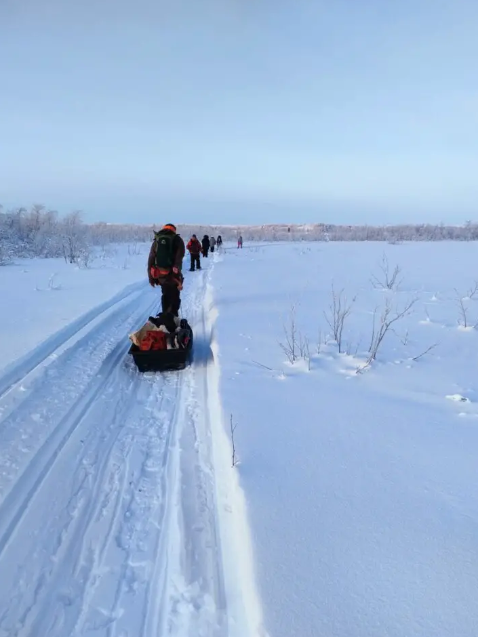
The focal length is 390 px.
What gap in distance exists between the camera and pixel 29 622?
6.44ft

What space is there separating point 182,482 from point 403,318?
5.86 metres

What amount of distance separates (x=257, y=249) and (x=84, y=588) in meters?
36.4

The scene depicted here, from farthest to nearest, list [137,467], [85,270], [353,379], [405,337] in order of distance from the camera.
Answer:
[85,270]
[405,337]
[353,379]
[137,467]

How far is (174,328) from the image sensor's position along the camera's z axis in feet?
19.2

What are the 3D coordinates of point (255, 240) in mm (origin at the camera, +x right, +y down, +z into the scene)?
(3337, -15317, 76732)

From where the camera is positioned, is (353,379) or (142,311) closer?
(353,379)

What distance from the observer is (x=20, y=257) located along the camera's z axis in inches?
1004

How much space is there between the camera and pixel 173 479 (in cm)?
301

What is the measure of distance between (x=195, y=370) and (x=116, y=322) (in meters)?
3.08

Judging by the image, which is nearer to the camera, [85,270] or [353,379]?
[353,379]

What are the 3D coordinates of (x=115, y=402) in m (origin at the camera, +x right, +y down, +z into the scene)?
(-1.38, 0.93, 4.38)

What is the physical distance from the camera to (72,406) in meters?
4.21

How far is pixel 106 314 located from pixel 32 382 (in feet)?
12.4

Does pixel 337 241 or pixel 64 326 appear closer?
pixel 64 326

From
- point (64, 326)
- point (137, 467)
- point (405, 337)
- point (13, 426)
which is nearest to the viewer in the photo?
point (137, 467)

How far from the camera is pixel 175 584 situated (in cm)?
215

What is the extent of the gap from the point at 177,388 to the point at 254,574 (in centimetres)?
301

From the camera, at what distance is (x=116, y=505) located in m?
2.74

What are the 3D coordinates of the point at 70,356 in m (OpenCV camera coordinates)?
(-2.47, 0.55, 5.78)

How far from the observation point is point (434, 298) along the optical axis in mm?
9243

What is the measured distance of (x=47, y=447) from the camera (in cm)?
343

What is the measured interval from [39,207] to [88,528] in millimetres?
45002
